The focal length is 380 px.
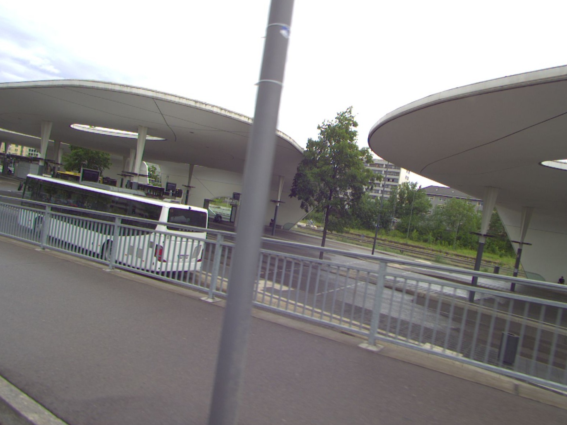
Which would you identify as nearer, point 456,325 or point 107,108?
point 456,325

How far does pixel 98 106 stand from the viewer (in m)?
20.2

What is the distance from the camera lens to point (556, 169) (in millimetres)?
16977

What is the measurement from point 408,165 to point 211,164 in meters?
26.1

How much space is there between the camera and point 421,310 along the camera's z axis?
60.0 ft

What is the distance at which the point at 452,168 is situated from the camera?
1788 cm

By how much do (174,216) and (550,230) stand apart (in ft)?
123

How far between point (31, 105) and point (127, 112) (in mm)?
8532

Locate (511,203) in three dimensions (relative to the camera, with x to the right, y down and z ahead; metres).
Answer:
(17.19, -0.68, 28.04)

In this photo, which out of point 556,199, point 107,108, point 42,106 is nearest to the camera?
point 107,108

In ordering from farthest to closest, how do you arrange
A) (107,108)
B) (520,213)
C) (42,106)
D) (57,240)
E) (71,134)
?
(71,134), (520,213), (42,106), (107,108), (57,240)

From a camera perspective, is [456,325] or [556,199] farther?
[556,199]

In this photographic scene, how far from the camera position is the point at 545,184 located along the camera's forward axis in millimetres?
18697

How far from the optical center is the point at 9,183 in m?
62.1

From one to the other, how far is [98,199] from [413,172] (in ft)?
59.1

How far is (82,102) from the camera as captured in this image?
20.3 meters

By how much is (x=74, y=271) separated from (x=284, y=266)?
13.2 feet

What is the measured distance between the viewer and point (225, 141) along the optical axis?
895 inches

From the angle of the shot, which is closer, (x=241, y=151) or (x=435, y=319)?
(x=435, y=319)

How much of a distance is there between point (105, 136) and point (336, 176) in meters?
24.7

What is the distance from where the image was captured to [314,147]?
26897 millimetres

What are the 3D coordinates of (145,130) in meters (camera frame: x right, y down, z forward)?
(-7.99, -4.57, 22.86)

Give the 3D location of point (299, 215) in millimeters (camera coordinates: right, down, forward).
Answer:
(2345, 354, 53247)
